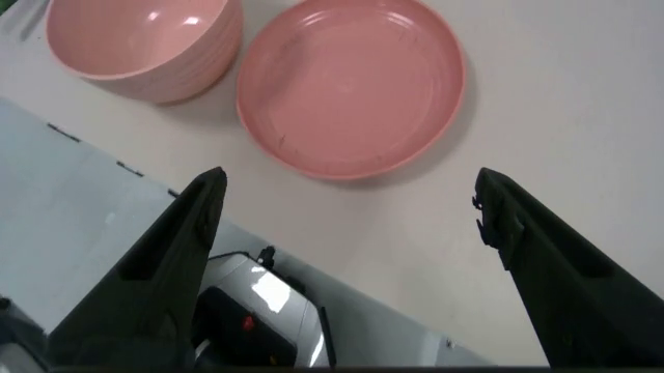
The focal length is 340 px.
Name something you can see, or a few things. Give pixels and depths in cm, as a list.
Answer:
- pink plate (350, 85): 26.9 cm
- pink bowl (143, 42): 30.8 cm

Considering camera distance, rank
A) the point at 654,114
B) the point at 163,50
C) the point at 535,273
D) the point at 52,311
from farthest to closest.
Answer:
the point at 52,311 → the point at 163,50 → the point at 654,114 → the point at 535,273

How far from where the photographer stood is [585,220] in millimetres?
208

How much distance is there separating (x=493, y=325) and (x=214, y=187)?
0.18 meters

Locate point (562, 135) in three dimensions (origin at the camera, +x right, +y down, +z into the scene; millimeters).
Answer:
(158, -34, 229)

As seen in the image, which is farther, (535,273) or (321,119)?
(321,119)

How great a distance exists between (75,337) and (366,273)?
0.17 meters

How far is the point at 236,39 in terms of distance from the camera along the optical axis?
0.26m

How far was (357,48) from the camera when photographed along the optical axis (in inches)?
10.96

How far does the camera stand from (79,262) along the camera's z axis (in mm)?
1149

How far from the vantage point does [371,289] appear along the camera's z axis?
21.4 cm

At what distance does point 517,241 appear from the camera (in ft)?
0.31

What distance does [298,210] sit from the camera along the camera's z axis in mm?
239

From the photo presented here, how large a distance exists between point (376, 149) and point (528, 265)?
0.17 metres

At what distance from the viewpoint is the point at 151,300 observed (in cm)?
6.8

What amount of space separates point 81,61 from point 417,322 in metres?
0.31

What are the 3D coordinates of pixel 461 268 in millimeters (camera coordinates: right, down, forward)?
(82, 51, 210)
